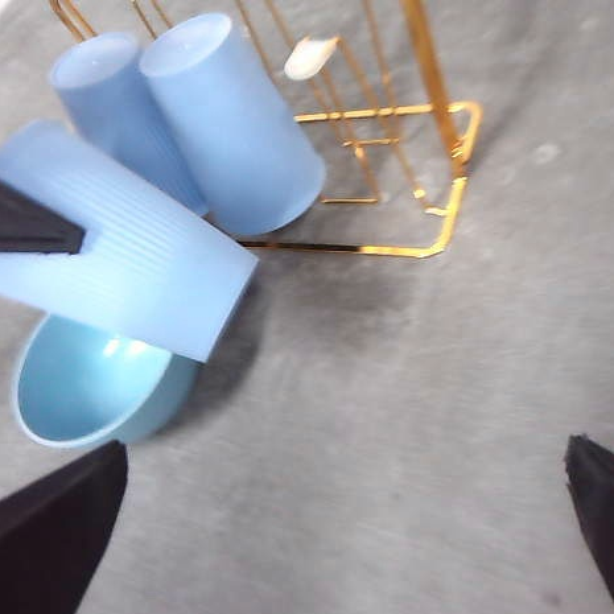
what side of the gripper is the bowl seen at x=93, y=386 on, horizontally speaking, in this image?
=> left
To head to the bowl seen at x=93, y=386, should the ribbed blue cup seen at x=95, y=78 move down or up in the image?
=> down
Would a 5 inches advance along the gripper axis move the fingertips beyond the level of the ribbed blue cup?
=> no
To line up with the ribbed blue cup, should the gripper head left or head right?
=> left
